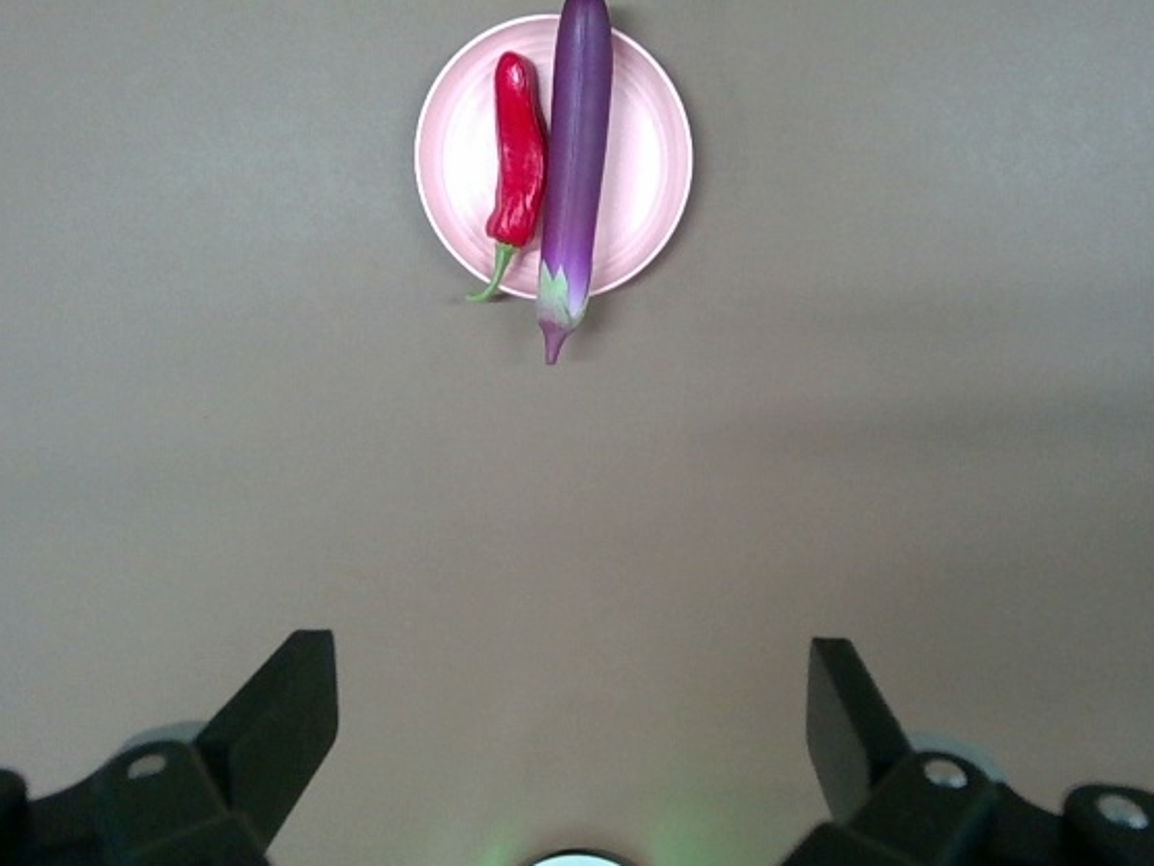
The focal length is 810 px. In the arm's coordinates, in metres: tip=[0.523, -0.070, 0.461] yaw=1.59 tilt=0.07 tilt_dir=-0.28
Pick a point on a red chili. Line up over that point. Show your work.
Red chili: at (514, 218)
Where the gripper would land: (623, 370)
Error right in the image ≈ -0.073 m
Error up in the image ≈ 0.114 m
Image right, in the arm's axes = (cos(yaw), sin(yaw)) = (cos(1.59), sin(1.59)) = (-0.019, 1.000)
Image up, in the arm's axes = (-sin(yaw), cos(yaw)) = (-1.000, -0.019)
Move = error right · image right + error up · image up = -0.073 · (-0.019, 1.000) + 0.114 · (-1.000, -0.019) = (-0.113, -0.075) m
Target = tip + move = (0.523, -0.070) + (-0.113, -0.075) = (0.410, -0.145) m
Length of the move = √((-0.113)² + (-0.075)²) = 0.136 m
Lined up before moving (within 0.02 m)? 0.136 ≥ 0.02, so no
